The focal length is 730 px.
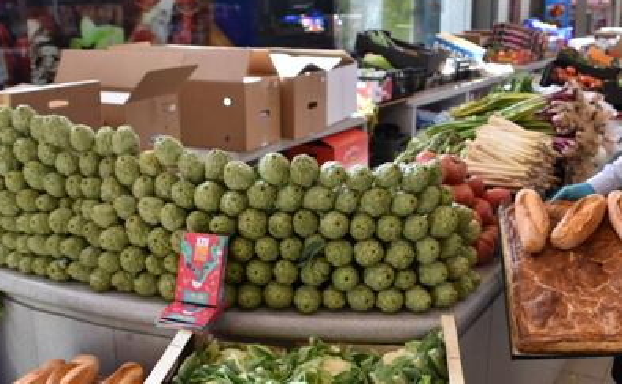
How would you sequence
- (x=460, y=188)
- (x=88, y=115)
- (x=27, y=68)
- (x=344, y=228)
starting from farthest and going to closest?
(x=27, y=68) → (x=88, y=115) → (x=460, y=188) → (x=344, y=228)

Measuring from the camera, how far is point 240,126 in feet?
12.8

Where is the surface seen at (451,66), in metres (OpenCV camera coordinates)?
(1.33, -1.19, 6.79)

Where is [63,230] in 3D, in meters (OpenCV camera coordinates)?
(-0.75, 0.12, 2.29)

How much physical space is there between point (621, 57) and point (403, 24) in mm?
2857

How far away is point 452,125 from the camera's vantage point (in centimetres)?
386

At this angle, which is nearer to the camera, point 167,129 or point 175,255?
point 175,255

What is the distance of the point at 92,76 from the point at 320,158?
4.76ft

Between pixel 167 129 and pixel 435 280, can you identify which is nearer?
pixel 435 280

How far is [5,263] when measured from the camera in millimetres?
2507

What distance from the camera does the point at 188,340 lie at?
1.98 meters

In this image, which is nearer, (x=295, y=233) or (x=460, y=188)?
(x=295, y=233)

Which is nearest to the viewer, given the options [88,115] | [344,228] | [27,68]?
[344,228]

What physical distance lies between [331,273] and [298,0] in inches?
223

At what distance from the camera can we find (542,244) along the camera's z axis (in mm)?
2101

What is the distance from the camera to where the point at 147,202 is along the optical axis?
2136 mm

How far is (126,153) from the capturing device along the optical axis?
223 centimetres

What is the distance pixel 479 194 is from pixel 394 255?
2.88 ft

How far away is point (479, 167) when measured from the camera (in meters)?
3.19

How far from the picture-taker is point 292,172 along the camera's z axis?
2.08 metres

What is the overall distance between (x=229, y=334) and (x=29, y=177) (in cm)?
78

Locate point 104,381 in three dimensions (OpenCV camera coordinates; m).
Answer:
(-0.57, 0.53, 2.10)

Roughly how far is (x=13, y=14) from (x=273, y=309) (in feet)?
10.6
